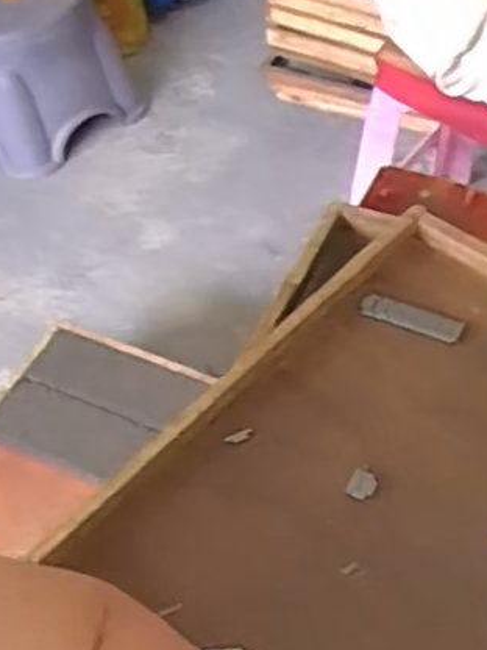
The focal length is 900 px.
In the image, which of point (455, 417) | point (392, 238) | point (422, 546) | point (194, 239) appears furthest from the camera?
point (194, 239)

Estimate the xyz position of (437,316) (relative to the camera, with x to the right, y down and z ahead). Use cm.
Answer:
(14.5, -0.6, 66.1)

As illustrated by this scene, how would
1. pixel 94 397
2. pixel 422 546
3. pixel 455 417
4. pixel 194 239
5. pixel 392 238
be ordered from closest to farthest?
1. pixel 422 546
2. pixel 455 417
3. pixel 392 238
4. pixel 94 397
5. pixel 194 239

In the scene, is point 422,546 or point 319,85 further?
point 319,85

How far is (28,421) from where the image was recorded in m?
1.12

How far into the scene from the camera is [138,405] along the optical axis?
1.13 metres

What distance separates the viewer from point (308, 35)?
1.57 metres

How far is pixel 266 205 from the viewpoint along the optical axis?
4.830ft

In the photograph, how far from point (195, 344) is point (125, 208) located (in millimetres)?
366

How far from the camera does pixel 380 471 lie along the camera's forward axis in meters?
0.59

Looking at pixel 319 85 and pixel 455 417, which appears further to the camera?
pixel 319 85

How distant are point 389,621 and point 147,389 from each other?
0.66m

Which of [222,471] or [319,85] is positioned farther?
[319,85]

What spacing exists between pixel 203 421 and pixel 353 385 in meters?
0.11

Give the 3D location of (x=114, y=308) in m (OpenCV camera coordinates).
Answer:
(-0.199, -0.025, 1.410)

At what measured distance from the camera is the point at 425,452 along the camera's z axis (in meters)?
0.60

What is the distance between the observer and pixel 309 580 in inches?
21.61

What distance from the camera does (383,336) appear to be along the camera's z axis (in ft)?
2.16

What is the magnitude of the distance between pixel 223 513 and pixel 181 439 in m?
0.06

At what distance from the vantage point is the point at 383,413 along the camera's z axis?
0.62 metres

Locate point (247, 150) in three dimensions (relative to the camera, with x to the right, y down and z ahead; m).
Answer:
(0.008, -0.306, 1.591)

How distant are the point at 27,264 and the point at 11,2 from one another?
44.0 centimetres

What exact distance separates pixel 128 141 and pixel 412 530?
1.23 meters
